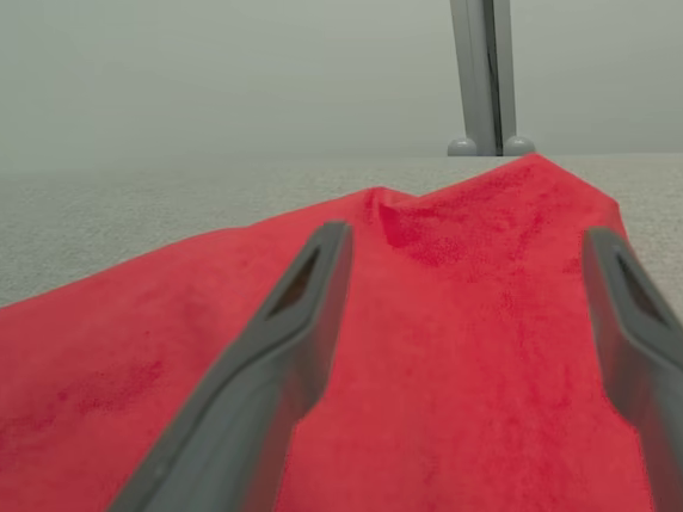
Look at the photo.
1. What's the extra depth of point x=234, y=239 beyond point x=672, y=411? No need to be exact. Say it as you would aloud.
Two hundred fourteen millimetres
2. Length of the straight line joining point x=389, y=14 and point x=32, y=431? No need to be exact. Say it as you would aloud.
Five hundred forty millimetres
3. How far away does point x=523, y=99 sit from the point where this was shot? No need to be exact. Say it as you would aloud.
Six hundred thirty-six millimetres
